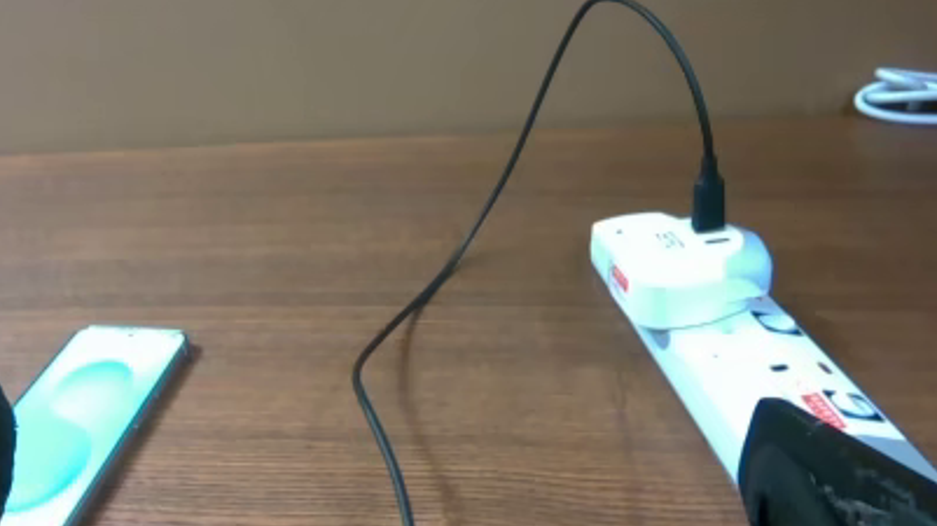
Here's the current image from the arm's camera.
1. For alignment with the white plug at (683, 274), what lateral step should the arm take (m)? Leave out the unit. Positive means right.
0.136
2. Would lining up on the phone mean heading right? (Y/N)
N
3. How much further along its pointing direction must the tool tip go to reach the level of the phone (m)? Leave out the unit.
0.211
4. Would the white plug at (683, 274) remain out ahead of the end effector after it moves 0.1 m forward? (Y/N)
Y
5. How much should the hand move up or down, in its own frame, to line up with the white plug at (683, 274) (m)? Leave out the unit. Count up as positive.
-0.120
